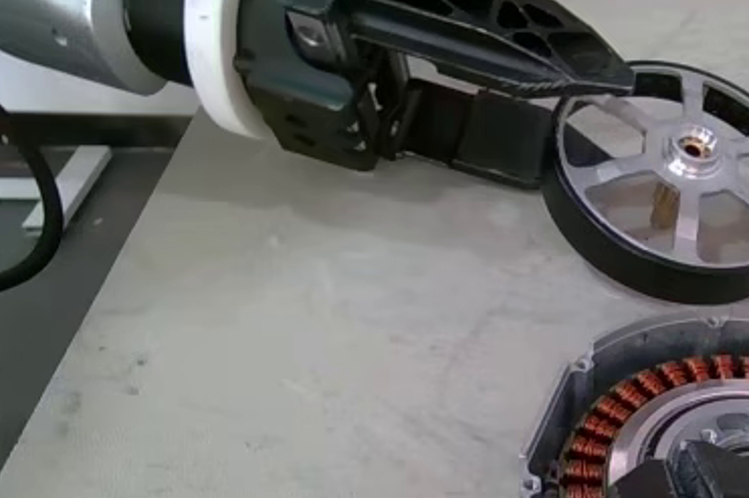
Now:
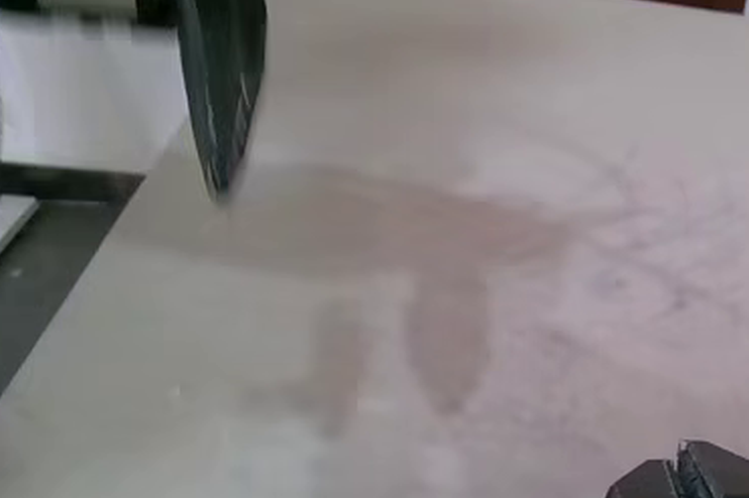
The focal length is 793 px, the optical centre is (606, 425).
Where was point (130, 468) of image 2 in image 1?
[239, 304]
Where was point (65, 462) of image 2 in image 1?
[182, 301]
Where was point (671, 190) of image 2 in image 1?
[731, 50]
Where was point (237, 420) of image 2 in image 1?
[330, 262]
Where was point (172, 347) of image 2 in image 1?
[265, 204]
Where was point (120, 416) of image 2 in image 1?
[225, 262]
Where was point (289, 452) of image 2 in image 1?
[381, 287]
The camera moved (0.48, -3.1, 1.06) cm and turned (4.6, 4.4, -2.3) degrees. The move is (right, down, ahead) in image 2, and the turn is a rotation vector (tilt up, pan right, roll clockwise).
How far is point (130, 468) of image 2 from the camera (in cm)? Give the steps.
Same point in image 1: (239, 304)
Lens distortion: small
Without the rotation = (239, 304) rotated by (-4.6, -4.4, 2.3) degrees = (170, 349)
Shift in y = 349 - 468 = -119 px
Pixels from centre = 349 - 425 = -76 px
Depth = (focal length × move down - pixels from centre × move ahead) / shift = (793 × (-3.1) - (-76) × 1.06) / (-119) = (-2458.3 - (-80.56)) / (-119) = -2377.74 / (-119) = 20.0 cm
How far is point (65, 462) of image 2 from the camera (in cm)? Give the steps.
Same point in image 1: (182, 301)
Lens distortion: too large to triangulate
Estimated depth ≈ 19.3 cm
